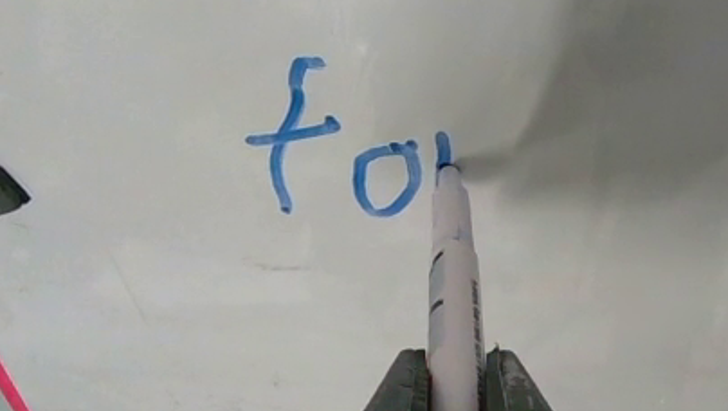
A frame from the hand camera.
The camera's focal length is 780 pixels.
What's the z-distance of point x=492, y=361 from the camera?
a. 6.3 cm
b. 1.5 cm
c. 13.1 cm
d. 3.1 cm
c. 13.1 cm
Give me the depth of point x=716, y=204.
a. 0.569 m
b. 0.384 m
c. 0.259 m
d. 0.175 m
d. 0.175 m
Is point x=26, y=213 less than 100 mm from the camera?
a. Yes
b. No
b. No
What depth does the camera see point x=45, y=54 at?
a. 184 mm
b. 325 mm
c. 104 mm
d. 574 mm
a. 184 mm
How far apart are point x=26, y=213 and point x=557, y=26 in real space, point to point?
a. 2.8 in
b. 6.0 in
b. 6.0 in
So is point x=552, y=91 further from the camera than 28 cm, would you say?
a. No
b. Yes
a. No
